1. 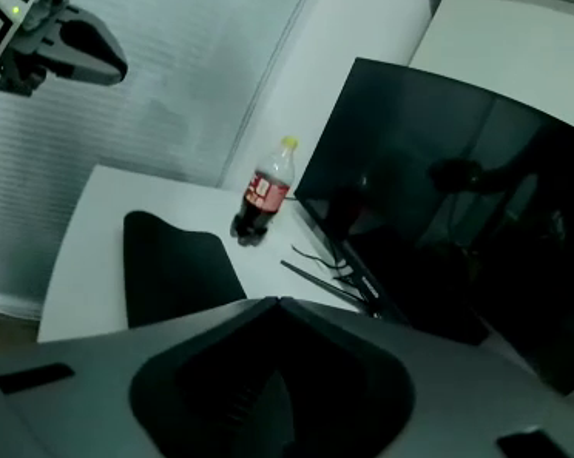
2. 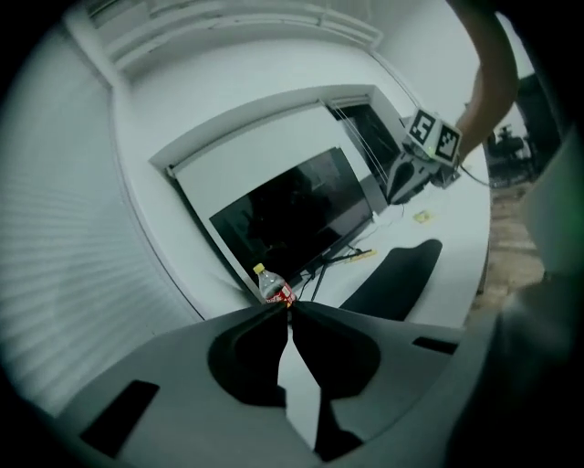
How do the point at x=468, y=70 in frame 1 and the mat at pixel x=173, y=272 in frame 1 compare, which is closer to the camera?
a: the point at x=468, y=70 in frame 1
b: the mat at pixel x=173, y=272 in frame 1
b

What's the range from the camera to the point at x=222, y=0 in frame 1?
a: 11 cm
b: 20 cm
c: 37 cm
c

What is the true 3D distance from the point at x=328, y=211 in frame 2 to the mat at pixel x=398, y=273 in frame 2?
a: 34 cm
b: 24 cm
a

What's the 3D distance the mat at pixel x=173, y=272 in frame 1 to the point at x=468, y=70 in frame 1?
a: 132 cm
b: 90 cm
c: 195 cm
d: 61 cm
b

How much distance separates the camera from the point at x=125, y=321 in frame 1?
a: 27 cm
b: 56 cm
a

